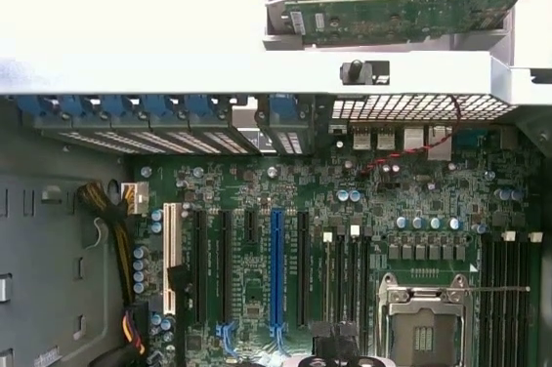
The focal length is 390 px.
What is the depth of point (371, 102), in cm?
22.6
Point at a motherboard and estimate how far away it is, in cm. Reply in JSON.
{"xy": [411, 246], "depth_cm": 29.9}
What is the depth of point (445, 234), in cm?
30.0
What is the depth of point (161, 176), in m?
0.304
